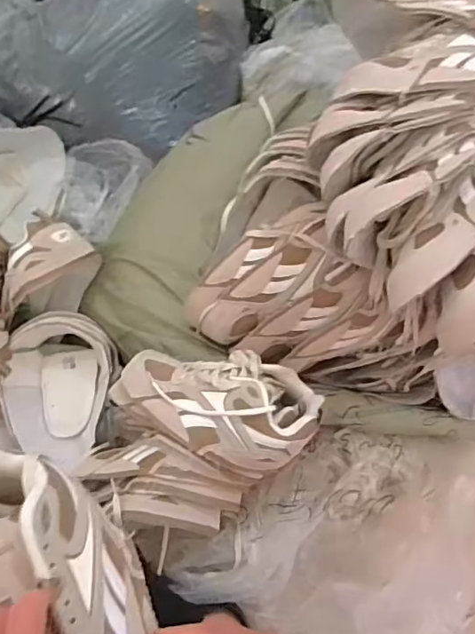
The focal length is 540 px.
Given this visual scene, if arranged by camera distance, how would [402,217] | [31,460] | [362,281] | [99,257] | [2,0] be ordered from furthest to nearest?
[2,0] → [99,257] → [362,281] → [402,217] → [31,460]

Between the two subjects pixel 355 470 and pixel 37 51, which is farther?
pixel 37 51

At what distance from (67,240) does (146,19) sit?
532 mm

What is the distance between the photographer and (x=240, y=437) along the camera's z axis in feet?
1.871

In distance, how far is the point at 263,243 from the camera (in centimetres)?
68.5

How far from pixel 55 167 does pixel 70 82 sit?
18.7cm

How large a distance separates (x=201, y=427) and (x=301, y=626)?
1.041ft

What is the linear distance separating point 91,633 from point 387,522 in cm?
50.2

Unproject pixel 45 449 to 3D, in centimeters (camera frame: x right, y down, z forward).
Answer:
(-28.7, 20.1, 76.7)

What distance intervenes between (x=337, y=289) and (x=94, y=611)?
0.449 meters

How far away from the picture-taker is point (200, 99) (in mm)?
1123

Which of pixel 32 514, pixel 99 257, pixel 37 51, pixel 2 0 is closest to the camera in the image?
pixel 32 514

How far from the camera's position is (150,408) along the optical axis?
2.044ft

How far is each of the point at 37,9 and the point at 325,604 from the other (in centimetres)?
112.6

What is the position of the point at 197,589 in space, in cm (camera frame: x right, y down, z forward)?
(-5.1, 34.6, 62.9)

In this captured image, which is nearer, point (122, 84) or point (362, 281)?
point (362, 281)

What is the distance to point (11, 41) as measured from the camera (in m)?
1.045

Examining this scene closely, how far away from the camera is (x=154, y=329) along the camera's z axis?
0.784m

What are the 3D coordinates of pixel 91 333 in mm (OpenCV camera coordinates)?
(-218, 30, 796)

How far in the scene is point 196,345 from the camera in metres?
0.746

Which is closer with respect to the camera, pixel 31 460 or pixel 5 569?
pixel 5 569

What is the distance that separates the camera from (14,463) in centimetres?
34.3

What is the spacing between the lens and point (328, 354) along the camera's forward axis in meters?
0.692
